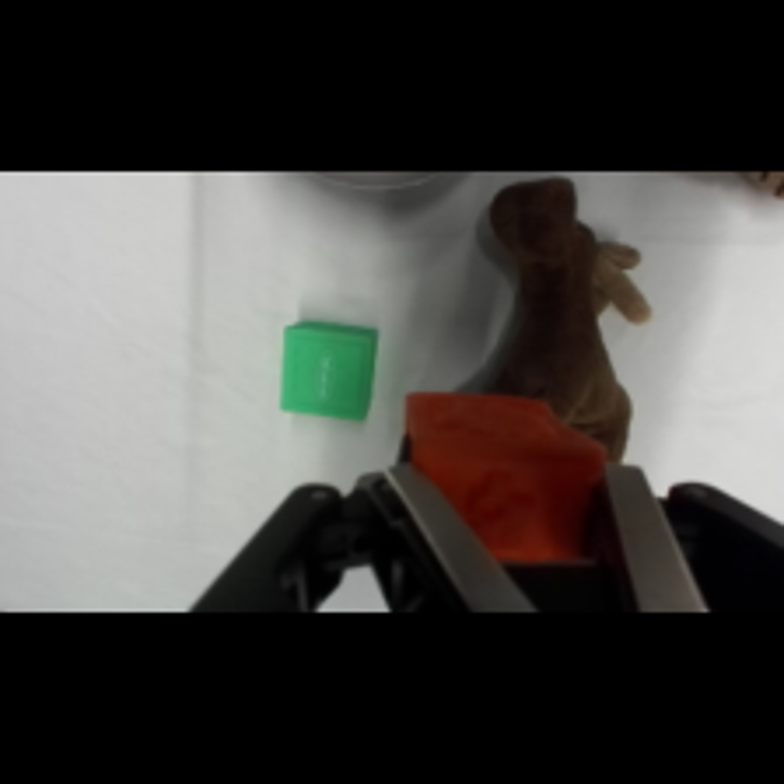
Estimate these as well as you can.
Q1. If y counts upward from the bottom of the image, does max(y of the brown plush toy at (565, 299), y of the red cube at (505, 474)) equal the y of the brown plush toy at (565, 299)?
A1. yes

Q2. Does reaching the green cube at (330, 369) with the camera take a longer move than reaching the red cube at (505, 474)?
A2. yes

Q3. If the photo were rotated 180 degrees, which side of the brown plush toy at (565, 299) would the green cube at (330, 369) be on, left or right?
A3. right

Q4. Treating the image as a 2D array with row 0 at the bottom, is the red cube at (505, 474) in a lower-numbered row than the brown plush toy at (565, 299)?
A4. yes

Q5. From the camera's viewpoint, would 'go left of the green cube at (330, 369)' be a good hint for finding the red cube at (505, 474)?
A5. no

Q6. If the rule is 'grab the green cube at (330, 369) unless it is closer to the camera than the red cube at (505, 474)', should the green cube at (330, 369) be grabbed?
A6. yes

